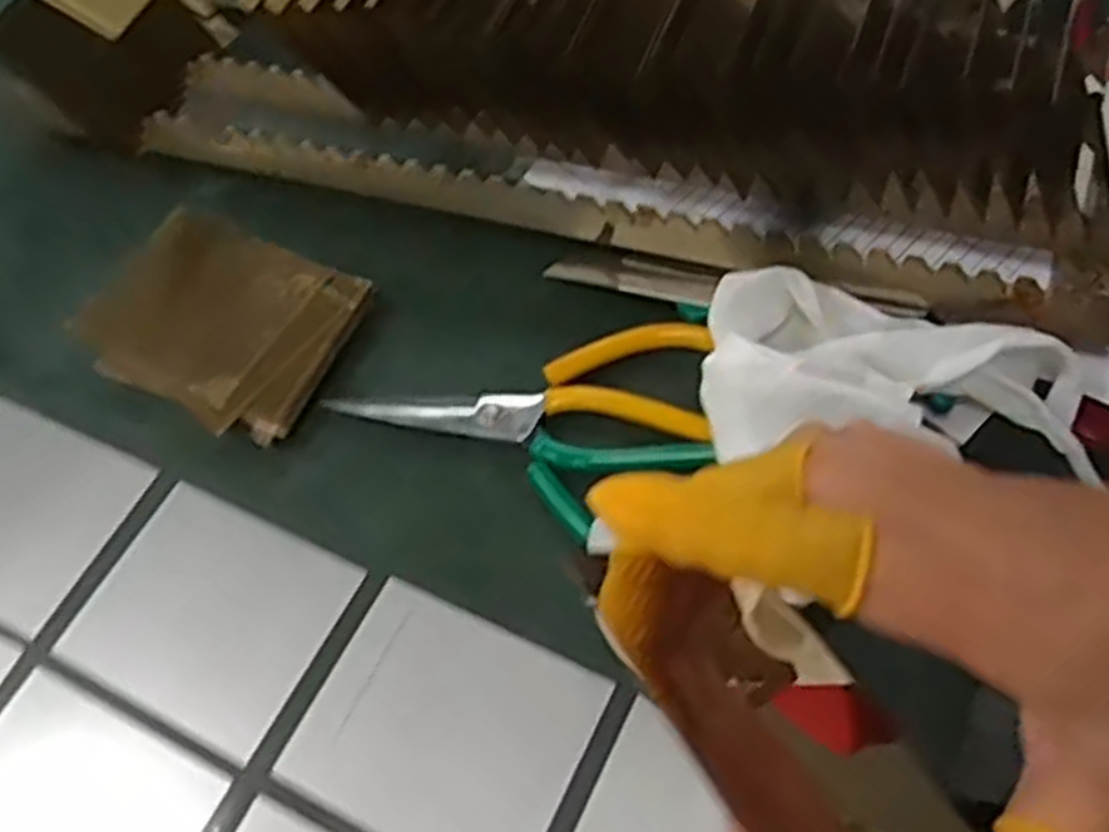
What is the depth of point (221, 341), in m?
0.441
